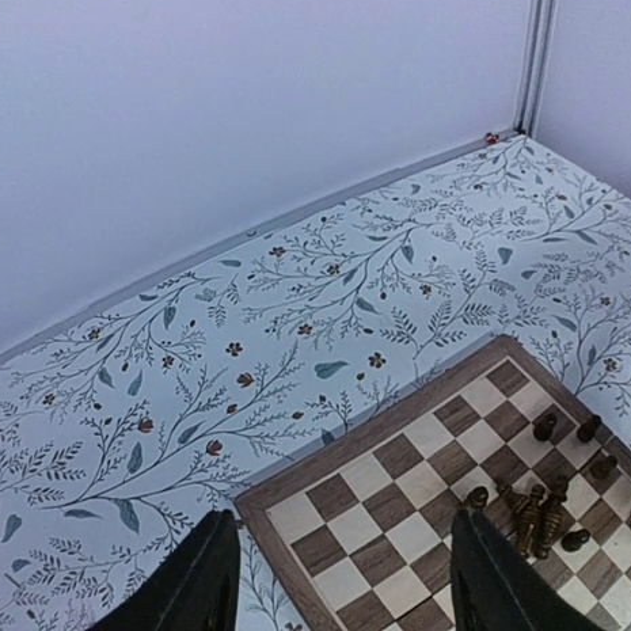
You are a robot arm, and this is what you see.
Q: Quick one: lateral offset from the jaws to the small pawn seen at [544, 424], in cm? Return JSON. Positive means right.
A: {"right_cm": 15.9}
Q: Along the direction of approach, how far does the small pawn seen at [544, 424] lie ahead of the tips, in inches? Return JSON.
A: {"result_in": 7.8}
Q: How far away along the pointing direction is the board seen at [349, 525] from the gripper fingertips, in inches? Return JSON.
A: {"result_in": 5.8}
